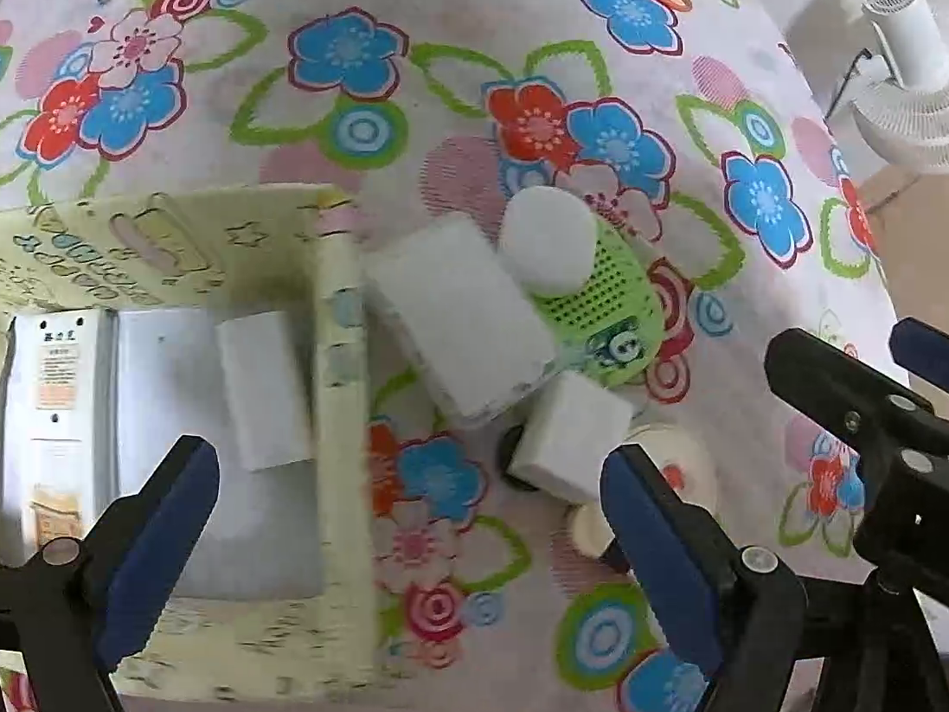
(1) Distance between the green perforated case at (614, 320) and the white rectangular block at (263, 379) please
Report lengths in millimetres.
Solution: 168
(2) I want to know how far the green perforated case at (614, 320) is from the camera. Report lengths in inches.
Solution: 9.8
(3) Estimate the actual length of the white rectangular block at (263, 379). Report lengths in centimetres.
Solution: 5.6
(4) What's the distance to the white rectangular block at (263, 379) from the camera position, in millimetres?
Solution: 186
